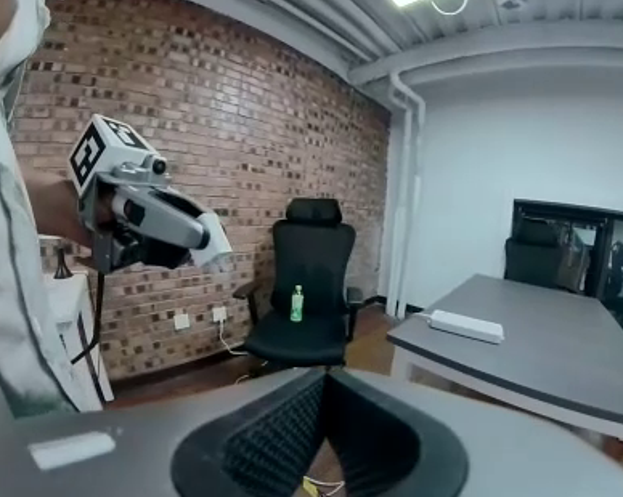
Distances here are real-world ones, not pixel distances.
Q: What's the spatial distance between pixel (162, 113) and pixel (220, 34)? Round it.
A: Approximately 64 cm
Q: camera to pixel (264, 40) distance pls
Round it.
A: Approximately 136 cm
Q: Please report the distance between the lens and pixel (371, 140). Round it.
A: Approximately 230 cm
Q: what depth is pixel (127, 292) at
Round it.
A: Approximately 112 cm
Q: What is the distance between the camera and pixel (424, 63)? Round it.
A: Approximately 152 cm
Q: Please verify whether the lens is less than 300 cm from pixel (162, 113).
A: Yep
